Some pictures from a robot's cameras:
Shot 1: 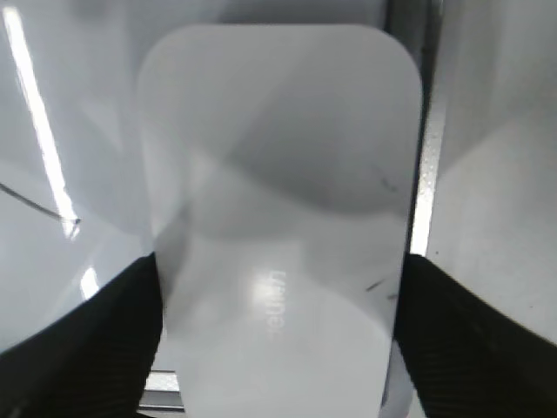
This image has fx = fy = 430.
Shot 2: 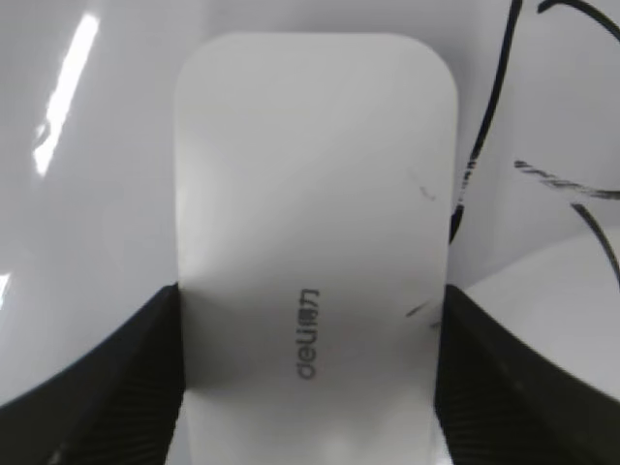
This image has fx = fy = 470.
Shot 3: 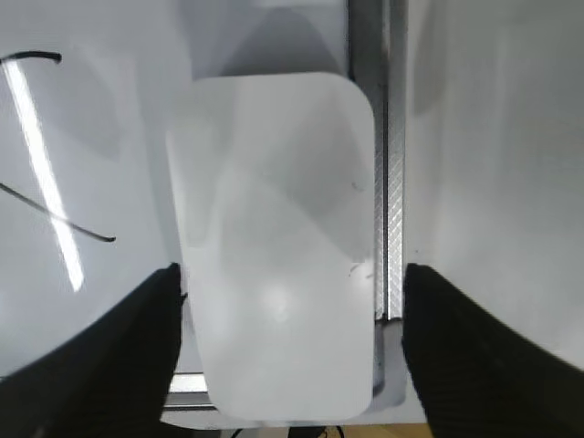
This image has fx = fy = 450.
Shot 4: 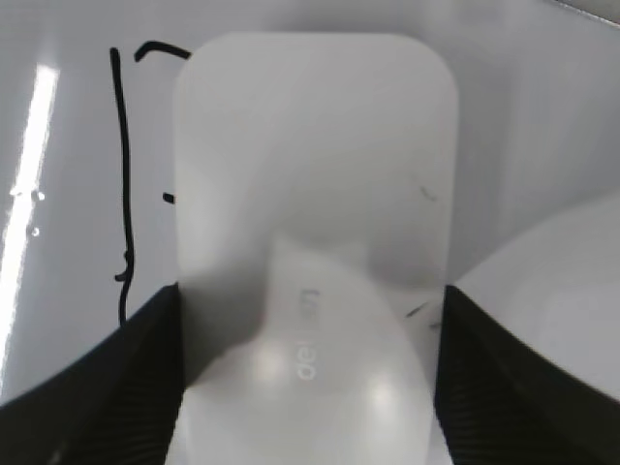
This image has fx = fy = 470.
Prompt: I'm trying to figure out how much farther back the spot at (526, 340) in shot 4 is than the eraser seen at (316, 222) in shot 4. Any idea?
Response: Roughly 3.6cm

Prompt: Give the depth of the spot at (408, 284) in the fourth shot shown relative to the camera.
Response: Roughly 10.6cm

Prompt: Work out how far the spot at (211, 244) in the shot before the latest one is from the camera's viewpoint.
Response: Roughly 13.8cm

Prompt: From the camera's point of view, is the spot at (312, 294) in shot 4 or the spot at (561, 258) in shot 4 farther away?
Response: The spot at (561, 258) in shot 4

